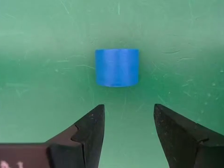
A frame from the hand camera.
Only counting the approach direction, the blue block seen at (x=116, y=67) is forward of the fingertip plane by 11 mm.
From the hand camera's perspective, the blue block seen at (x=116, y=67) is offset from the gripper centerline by 30 mm up.
